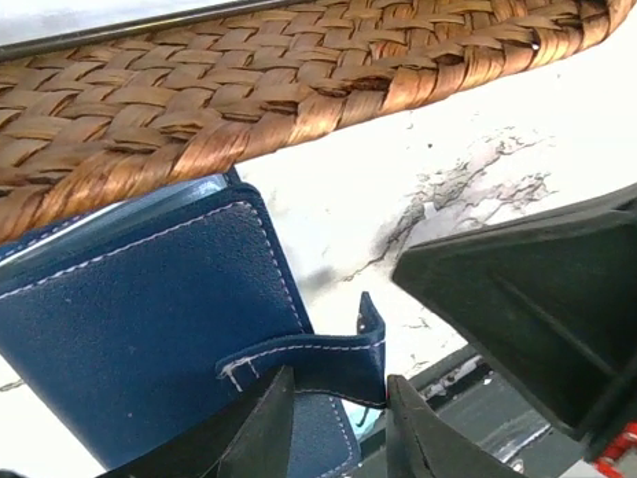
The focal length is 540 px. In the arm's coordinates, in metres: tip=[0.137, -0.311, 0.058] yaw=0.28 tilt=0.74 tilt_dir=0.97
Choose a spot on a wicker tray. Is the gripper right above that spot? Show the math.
Wicker tray: pixel (28, 142)
Spot straight below the gripper: (333, 387)
Gap right in the picture ≈ -0.059 m
Gap up in the picture ≈ 0.070 m
Picture right, in the arm's axes = (cos(yaw), sin(yaw)) = (cos(0.28), sin(0.28)) = (0.961, 0.276)
Picture up, in the arm's axes = (-sin(yaw), cos(yaw)) = (-0.276, 0.961)
Move = gap right * picture right + gap up * picture up = -0.059 * (0.961, 0.276) + 0.070 * (-0.276, 0.961) = (-0.076, 0.051) m
Target = tip + move = (0.137, -0.311) + (-0.076, 0.051) = (0.061, -0.260) m
Distance to move = sqrt((-0.076)^2 + 0.051^2) = 0.092 m
Lined up (within 0.02 m)? 0.092 >= 0.02, so no
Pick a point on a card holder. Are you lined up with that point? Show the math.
Card holder: pixel (137, 323)
Spot straight below the gripper: (333, 387)
Gap right in the picture ≈ -0.043 m
Gap up in the picture ≈ 0.024 m
Picture right, in the arm's axes = (cos(yaw), sin(yaw)) = (cos(0.28), sin(0.28)) = (0.961, 0.276)
Picture up, in the arm's axes = (-sin(yaw), cos(yaw)) = (-0.276, 0.961)
Move = gap right * picture right + gap up * picture up = -0.043 * (0.961, 0.276) + 0.024 * (-0.276, 0.961) = (-0.048, 0.011) m
Target = tip + move = (0.137, -0.311) + (-0.048, 0.011) = (0.089, -0.300) m
Distance to move = sqrt((-0.048)^2 + 0.011^2) = 0.049 m
Lined up (within 0.02 m)? 0.049 >= 0.02, so no
